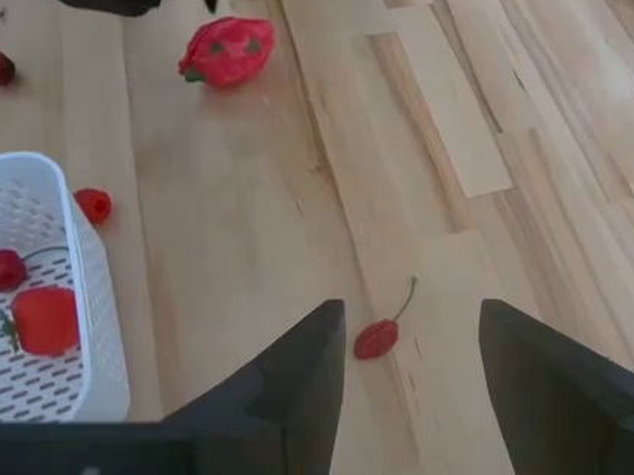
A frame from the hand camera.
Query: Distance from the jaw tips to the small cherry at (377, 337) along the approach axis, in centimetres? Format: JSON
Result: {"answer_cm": 17.2}
